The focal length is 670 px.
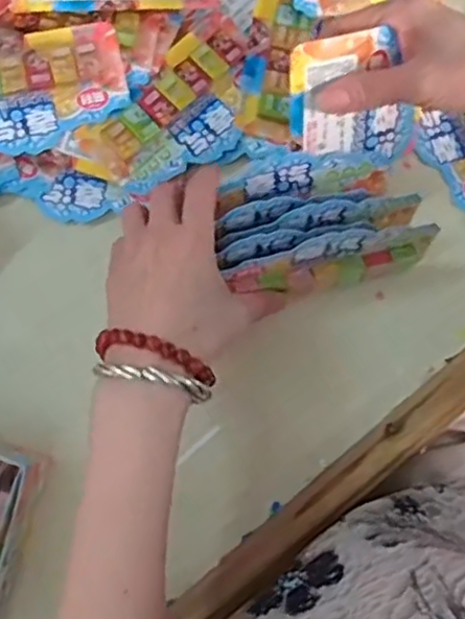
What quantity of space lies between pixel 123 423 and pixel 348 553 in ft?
0.47

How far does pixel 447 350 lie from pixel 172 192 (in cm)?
21.2

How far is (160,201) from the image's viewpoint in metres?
0.40

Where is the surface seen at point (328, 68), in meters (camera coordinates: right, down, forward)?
(0.053, -0.135, 0.367)

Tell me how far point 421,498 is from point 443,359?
0.09 meters

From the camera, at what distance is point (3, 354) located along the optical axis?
431 millimetres

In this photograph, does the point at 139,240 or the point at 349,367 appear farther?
the point at 349,367

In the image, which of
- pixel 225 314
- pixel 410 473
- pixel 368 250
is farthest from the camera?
pixel 410 473

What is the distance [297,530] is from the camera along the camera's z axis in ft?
1.37

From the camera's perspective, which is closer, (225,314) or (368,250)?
(225,314)

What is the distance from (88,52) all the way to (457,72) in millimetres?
230

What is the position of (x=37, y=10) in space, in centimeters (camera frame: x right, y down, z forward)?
(-13.1, -20.1, 42.3)

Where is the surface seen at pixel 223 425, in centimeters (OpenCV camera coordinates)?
(-0.7, 7.5, 44.6)

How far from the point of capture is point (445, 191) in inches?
18.81

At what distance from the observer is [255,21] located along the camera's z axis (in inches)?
18.35

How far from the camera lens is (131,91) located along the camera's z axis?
440 millimetres

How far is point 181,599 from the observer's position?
0.42 metres

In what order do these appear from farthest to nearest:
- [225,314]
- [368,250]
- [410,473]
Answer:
1. [410,473]
2. [368,250]
3. [225,314]

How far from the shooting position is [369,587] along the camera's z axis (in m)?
0.34

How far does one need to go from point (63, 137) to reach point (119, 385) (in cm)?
19.3

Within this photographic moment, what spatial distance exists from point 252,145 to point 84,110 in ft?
0.39

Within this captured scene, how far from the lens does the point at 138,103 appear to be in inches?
17.12
